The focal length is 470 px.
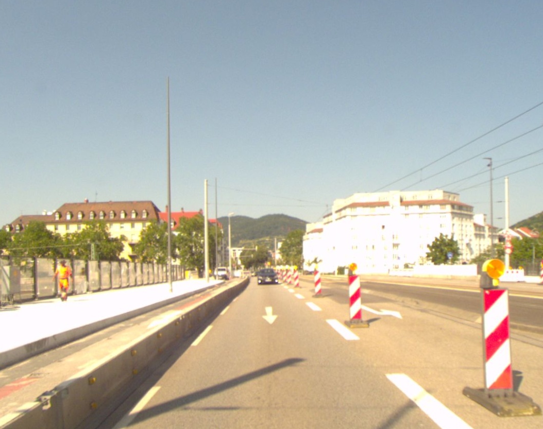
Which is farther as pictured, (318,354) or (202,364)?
(318,354)

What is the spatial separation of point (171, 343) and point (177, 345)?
1.07 feet

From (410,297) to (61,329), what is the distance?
12.4m

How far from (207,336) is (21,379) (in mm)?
4295

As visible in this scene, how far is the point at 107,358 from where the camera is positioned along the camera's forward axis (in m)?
8.36

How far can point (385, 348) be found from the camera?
859 cm

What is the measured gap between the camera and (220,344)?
31.0 ft

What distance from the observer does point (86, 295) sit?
23.8 metres

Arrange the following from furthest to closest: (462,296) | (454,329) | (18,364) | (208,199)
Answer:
(208,199)
(462,296)
(454,329)
(18,364)

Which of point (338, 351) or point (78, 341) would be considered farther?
point (78, 341)

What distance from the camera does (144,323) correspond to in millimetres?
14368

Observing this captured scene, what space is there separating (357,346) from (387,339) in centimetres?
91

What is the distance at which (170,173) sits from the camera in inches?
1043

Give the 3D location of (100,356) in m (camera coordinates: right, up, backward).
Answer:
(-3.29, -2.72, -8.67)

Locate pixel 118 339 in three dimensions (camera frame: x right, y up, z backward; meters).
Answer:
(-3.63, -2.94, -10.71)

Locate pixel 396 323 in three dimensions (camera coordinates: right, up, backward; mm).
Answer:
(3203, -2806, -11852)

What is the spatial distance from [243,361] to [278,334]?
3.00 metres

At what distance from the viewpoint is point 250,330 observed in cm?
1129

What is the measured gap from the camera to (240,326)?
1223cm

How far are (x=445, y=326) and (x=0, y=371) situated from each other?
31.0 feet

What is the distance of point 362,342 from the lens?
9.65m

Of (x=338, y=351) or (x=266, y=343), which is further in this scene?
(x=266, y=343)

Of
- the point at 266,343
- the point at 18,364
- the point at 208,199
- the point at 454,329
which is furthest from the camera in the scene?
the point at 208,199
